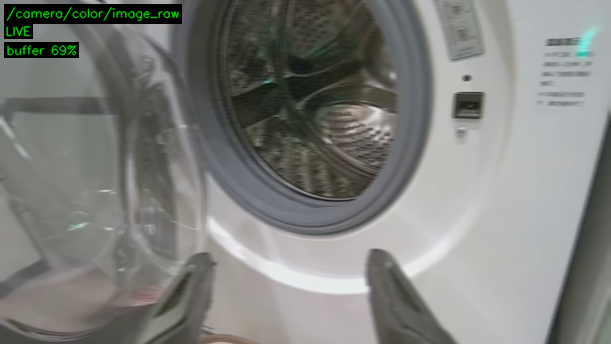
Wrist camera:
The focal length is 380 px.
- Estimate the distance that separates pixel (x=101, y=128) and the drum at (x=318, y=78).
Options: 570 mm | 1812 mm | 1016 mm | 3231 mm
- 570 mm
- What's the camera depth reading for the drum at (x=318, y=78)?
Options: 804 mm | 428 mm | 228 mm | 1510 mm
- 804 mm
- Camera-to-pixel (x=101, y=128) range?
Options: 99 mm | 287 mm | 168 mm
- 287 mm
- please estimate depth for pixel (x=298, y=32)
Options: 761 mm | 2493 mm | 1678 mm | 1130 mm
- 761 mm
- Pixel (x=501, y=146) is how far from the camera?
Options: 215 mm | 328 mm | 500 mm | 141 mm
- 328 mm
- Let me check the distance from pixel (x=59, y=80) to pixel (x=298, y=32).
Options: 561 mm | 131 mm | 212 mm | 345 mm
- 561 mm
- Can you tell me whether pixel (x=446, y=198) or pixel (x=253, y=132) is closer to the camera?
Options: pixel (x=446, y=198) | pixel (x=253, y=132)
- pixel (x=446, y=198)
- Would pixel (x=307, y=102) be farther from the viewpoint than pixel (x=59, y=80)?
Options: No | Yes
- Yes
